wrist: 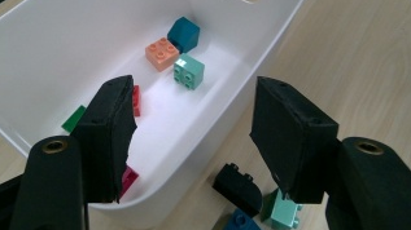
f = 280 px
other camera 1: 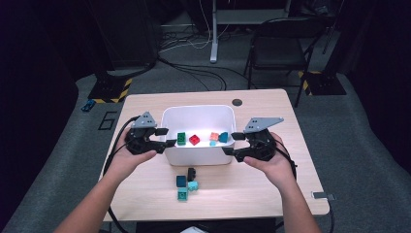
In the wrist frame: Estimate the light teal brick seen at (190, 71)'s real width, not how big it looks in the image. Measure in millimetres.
The light teal brick seen at (190, 71) is roughly 36 mm across.
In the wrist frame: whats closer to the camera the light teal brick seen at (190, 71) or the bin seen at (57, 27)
The nearer to the camera, of the light teal brick seen at (190, 71) and the bin seen at (57, 27), is the bin.
